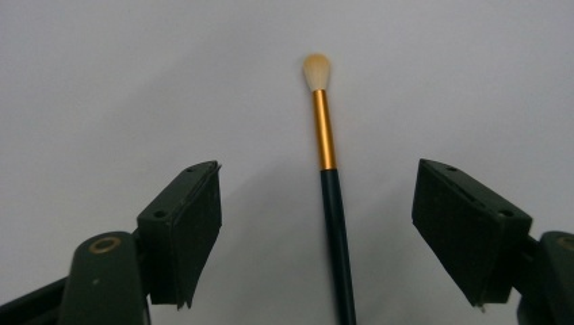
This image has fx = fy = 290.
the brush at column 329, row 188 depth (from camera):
12.3cm.
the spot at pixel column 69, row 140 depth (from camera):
13.7cm.
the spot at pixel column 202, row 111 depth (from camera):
13.6cm.
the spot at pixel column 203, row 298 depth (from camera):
12.5cm.
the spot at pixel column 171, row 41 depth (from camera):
14.1cm.
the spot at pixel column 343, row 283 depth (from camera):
11.9cm.
